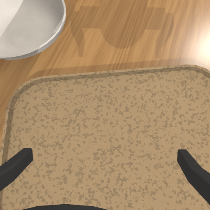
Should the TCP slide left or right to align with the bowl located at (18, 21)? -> Left
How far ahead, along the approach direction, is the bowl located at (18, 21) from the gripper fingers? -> Roughly 219 millimeters
